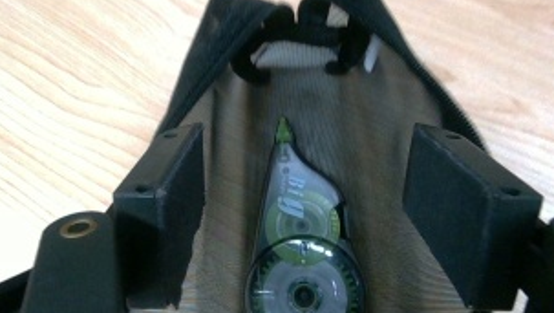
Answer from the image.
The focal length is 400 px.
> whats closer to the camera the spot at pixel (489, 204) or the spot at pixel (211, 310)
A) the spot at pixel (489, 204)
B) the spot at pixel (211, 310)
A)
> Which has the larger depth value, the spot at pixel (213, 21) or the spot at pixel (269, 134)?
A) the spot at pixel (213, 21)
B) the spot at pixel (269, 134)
B)
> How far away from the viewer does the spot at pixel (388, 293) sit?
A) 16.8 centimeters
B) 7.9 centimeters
A)
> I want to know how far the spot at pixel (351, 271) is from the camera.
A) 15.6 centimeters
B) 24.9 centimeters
A)
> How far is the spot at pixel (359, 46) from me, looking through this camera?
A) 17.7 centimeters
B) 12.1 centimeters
A)
